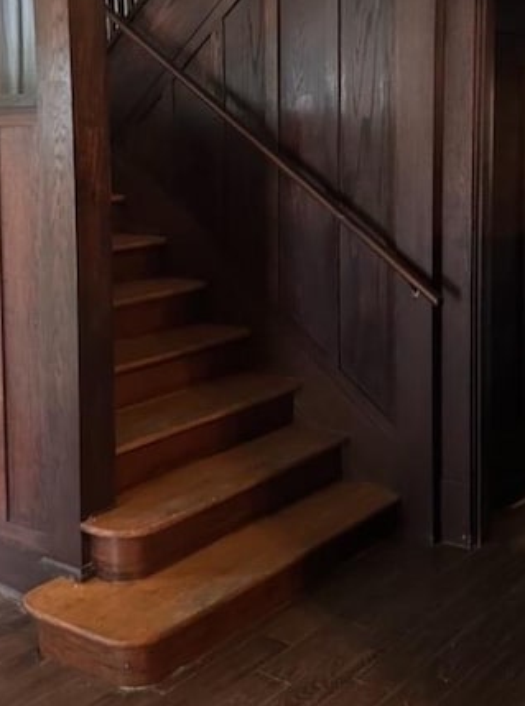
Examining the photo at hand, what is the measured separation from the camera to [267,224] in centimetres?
403

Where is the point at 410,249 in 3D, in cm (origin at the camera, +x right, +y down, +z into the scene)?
(53, -37, 365)

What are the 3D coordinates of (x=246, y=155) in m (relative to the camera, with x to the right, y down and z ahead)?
(-0.06, -0.78, 4.03)

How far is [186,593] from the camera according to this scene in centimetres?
307

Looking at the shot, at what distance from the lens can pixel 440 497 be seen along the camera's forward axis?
3793mm

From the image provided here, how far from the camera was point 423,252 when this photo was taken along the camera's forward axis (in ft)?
11.9

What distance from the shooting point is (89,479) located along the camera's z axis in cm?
314

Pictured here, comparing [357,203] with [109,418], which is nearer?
[109,418]

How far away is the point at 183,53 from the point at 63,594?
2.22 metres

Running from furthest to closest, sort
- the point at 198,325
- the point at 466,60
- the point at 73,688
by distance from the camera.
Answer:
the point at 198,325 > the point at 466,60 > the point at 73,688

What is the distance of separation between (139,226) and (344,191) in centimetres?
103

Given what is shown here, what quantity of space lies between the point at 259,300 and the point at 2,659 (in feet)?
5.53

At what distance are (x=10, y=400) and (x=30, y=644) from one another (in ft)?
2.41

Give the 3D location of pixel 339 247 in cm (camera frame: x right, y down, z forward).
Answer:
(29, -40, 386)

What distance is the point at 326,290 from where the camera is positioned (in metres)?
3.93

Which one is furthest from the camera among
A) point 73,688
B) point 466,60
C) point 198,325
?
point 198,325

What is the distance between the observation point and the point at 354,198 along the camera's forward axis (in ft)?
12.4

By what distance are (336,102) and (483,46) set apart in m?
0.59

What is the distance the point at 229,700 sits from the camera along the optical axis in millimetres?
2806

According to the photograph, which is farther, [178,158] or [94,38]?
[178,158]

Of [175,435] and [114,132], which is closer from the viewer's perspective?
[175,435]

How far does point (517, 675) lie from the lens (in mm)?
2931

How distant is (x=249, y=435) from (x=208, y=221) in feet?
3.03
